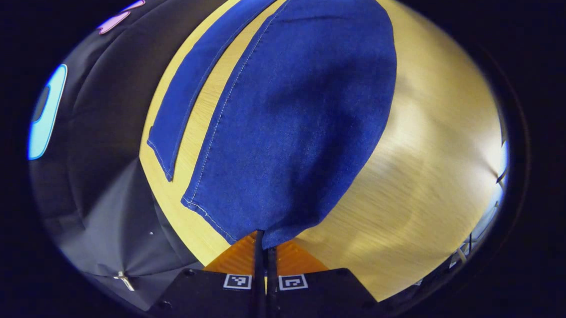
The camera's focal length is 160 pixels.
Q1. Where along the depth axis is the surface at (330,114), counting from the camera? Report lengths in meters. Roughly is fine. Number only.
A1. 0.12

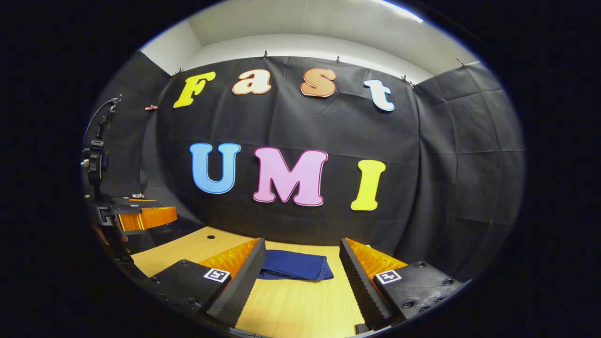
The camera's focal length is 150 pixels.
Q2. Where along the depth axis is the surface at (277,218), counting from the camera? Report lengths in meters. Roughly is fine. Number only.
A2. 0.79

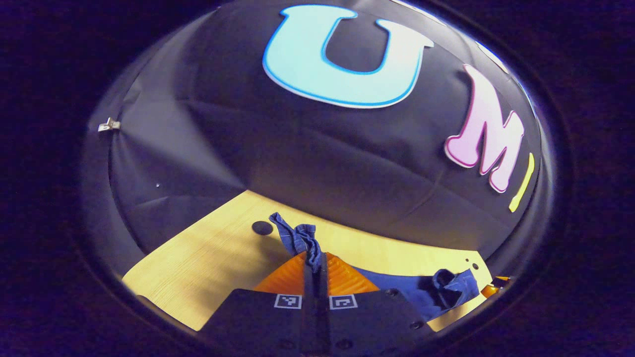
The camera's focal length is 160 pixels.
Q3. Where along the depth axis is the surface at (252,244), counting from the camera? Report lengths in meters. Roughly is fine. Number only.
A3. 0.34

